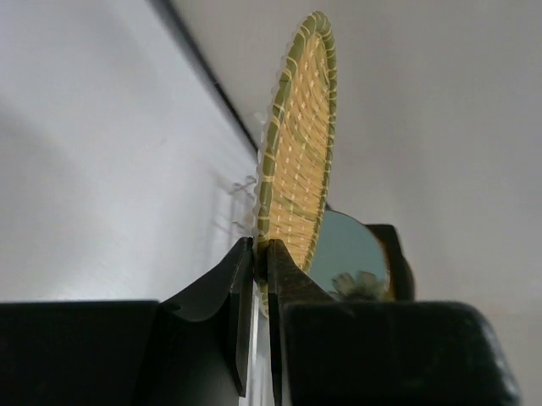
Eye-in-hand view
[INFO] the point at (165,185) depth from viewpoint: 39.9 cm.
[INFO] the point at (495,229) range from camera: 69.6 cm.
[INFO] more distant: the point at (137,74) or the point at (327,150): The point at (137,74).
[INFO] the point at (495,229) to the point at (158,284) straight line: 68.7 cm.
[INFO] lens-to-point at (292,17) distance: 46.7 cm.
